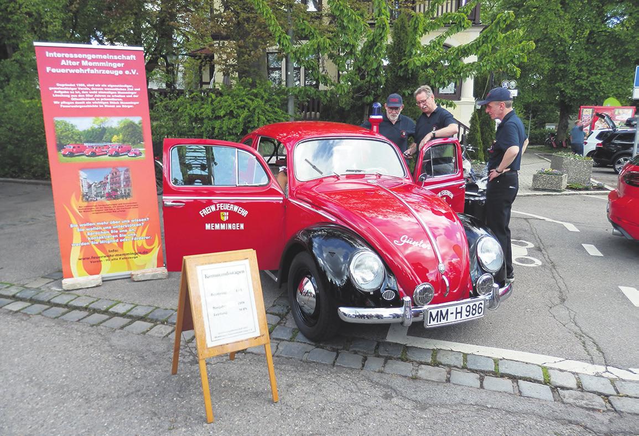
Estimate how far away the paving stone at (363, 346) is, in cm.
386.3
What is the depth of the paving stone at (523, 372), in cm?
346.9
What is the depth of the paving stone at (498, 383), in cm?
330.5
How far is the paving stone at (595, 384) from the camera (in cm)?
329.1
